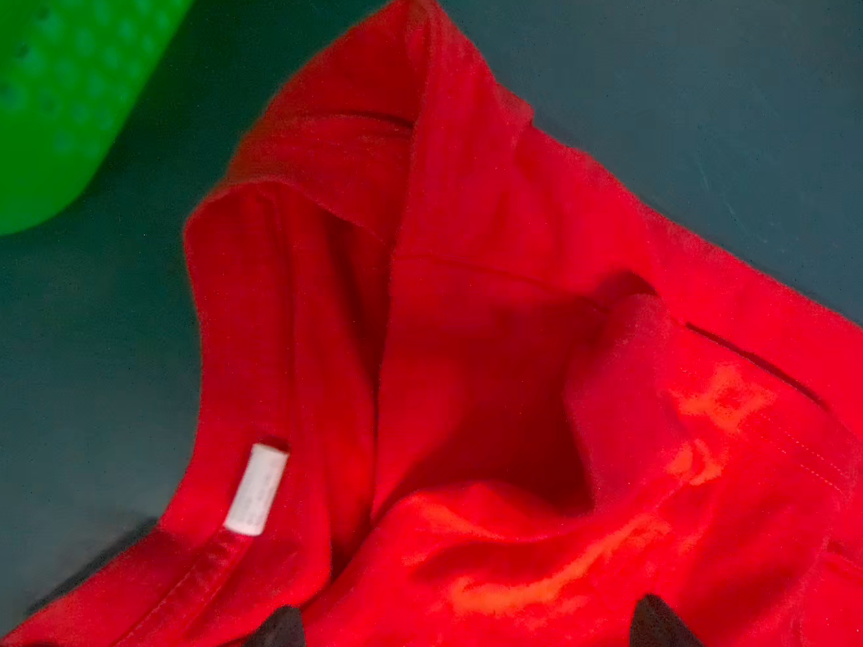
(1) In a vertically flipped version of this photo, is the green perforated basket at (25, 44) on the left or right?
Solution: Left
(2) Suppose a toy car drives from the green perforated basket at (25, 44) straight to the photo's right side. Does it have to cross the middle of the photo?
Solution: Yes
